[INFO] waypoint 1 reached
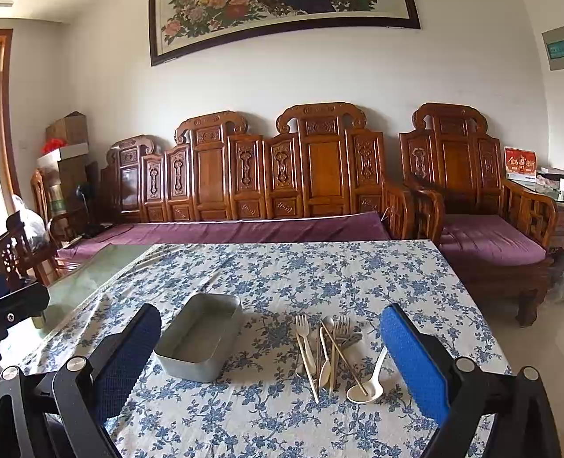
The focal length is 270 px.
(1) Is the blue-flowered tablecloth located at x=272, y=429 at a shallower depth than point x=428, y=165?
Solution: yes
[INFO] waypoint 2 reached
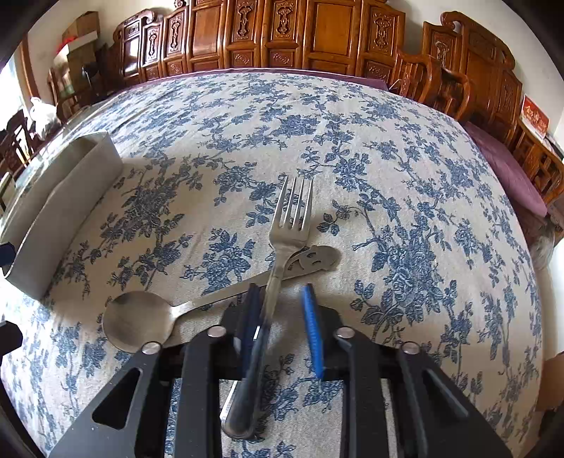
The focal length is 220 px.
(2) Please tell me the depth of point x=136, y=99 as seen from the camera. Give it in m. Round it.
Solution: 0.39 m
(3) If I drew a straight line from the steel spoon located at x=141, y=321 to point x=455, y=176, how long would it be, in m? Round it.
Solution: 0.36 m
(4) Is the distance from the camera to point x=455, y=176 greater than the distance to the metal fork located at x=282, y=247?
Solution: yes
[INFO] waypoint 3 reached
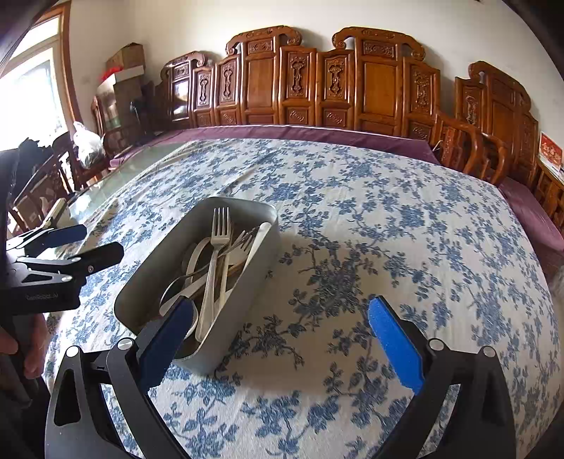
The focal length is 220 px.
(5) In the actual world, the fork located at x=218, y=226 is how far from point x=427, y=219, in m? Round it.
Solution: 0.33 m
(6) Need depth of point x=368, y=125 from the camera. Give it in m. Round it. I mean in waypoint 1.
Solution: 1.45 m
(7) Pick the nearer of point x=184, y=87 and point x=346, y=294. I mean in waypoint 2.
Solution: point x=346, y=294
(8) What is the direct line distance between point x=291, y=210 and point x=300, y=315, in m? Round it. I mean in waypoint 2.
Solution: 0.08 m
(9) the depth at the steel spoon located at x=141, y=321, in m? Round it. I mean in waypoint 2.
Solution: 0.11 m
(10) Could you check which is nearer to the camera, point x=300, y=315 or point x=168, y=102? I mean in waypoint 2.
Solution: point x=300, y=315
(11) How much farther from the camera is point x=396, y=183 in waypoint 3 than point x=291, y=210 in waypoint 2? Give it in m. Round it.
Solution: 0.23 m
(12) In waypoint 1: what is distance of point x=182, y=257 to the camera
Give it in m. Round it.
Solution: 0.91 m
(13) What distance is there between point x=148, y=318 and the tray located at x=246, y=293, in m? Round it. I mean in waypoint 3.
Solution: 0.13 m
